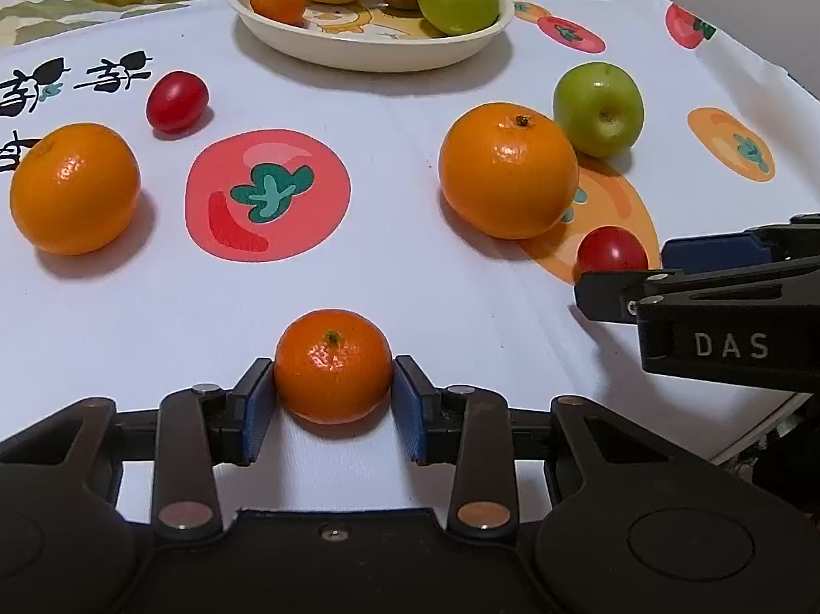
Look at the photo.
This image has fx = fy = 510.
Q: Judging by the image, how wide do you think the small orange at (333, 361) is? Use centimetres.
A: The small orange at (333, 361): about 3.3 centimetres.
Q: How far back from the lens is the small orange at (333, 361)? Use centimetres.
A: It's 13.5 centimetres away.
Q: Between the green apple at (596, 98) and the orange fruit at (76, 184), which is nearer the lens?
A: The orange fruit, by the look of it.
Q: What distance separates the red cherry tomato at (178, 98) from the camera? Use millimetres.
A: 239 millimetres.
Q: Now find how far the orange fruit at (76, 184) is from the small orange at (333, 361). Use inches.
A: Roughly 4.7 inches.
